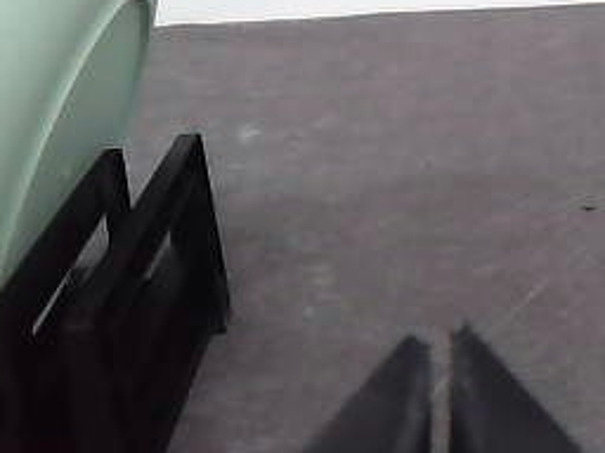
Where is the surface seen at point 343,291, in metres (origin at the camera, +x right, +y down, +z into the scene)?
(0.017, 0.026, 0.430)

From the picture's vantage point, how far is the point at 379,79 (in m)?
0.62

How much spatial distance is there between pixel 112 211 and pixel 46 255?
0.04m

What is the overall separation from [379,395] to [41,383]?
22.5 centimetres

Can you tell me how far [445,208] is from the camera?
478mm

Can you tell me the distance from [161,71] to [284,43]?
0.08 m

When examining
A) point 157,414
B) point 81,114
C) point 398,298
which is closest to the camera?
point 81,114

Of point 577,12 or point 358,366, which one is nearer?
point 358,366

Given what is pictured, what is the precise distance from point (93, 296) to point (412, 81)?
0.35 m

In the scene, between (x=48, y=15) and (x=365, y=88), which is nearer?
(x=48, y=15)

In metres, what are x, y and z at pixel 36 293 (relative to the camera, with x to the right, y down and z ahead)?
(-0.070, 0.017, 0.302)

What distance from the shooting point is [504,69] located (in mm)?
616

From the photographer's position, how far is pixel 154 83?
2.147 ft

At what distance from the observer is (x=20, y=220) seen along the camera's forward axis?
0.29m

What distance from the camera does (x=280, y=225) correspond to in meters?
0.48

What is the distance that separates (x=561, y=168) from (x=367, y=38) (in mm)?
223

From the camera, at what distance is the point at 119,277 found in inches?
12.26

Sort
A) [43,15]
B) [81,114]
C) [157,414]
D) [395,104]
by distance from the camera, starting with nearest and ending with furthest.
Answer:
[43,15] < [81,114] < [157,414] < [395,104]

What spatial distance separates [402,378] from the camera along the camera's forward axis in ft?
0.37

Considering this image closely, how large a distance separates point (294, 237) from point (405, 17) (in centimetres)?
29.3

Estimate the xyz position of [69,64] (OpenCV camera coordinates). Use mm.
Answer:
(-59, -42, 279)

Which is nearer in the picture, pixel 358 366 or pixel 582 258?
pixel 358 366

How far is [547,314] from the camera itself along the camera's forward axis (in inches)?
15.70
